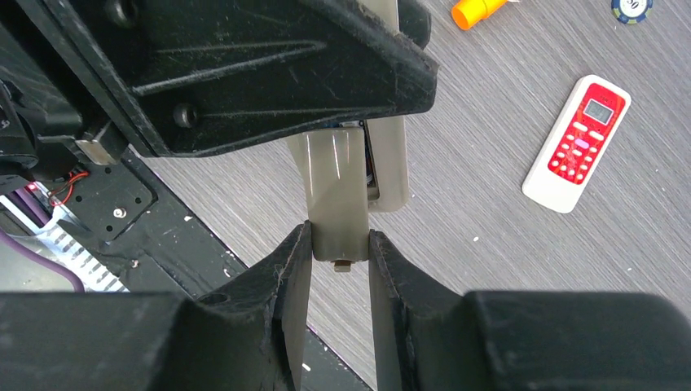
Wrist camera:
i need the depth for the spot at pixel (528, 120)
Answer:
approximately 14.0 in
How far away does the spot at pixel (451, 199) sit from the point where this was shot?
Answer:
approximately 14.2 in
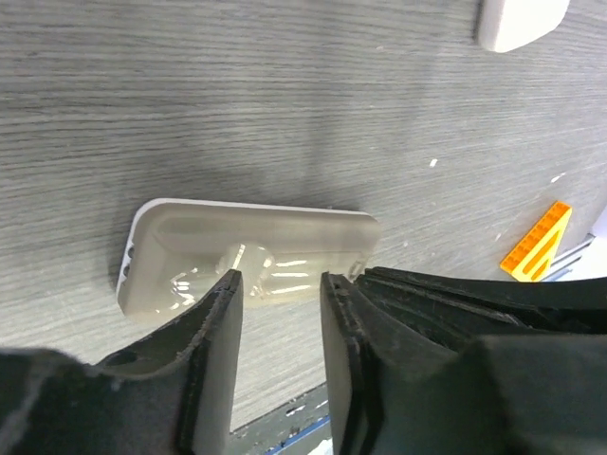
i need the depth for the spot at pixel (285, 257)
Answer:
approximately 7.0 in
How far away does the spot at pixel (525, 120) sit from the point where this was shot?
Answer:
approximately 11.6 in
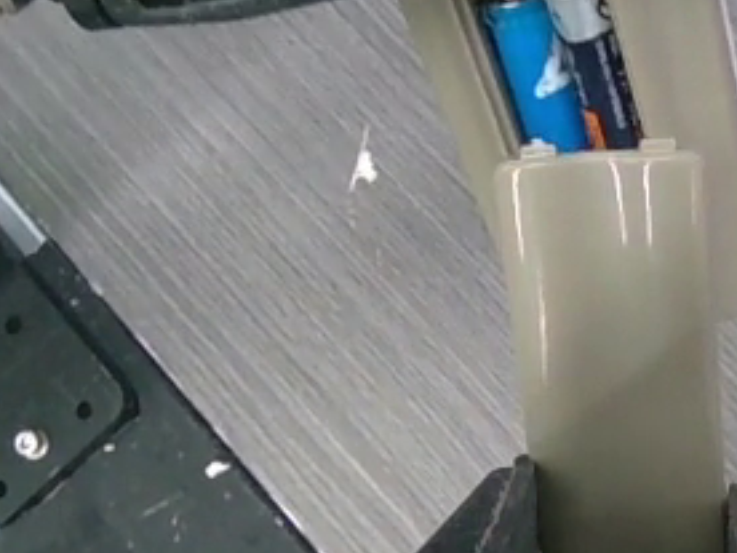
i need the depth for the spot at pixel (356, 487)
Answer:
approximately 15.8 in
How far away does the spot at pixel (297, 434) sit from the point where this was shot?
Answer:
approximately 16.2 in
